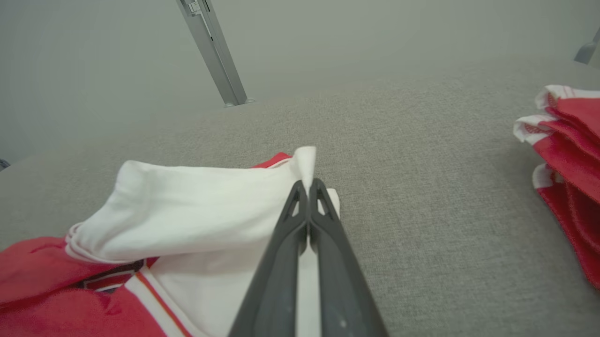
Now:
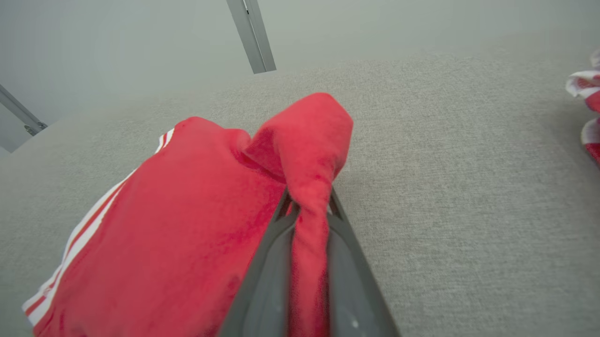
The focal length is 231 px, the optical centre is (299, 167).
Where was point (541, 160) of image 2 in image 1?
[495, 208]
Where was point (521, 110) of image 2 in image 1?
[473, 150]
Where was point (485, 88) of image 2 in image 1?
[439, 127]
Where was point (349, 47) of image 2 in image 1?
[317, 74]
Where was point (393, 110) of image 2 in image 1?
[350, 154]
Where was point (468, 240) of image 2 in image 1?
[423, 308]
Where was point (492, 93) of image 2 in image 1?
[446, 132]
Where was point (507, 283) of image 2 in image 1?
out of view
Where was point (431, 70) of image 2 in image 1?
[388, 107]
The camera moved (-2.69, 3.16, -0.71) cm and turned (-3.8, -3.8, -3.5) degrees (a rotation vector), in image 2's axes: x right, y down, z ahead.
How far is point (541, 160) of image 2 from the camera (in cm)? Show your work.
Match in image 1: (495, 208)
Lens distortion: too large to triangulate
Depth by eye ≈ 15.6 cm
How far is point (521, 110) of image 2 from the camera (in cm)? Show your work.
Match in image 1: (473, 150)
Lens distortion: too large to triangulate
Depth by eye ≈ 19.1 cm
